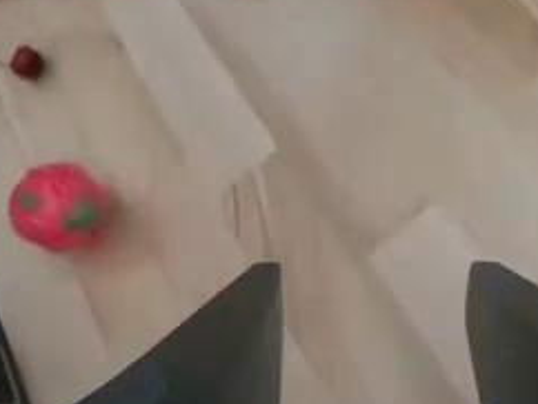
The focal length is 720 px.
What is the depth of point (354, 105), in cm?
37.8
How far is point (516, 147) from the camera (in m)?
0.336
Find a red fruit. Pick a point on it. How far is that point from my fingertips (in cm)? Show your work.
Where the fingertips would meet: pixel (387, 287), depth ≈ 10.9 cm
Red fruit: pixel (58, 194), depth ≈ 38.1 cm
Ahead = object depth - fingertip depth = 38.1 - 10.9 = 27.2 cm
Right of the fingertips ≈ -14.7 cm
Down from the fingertips ≈ -0.3 cm
Total distance = √(ahead² + right² + down²) = √(27.2² + (-14.7)² + (-0.3)²) = 30.9 cm
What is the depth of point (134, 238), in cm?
40.7
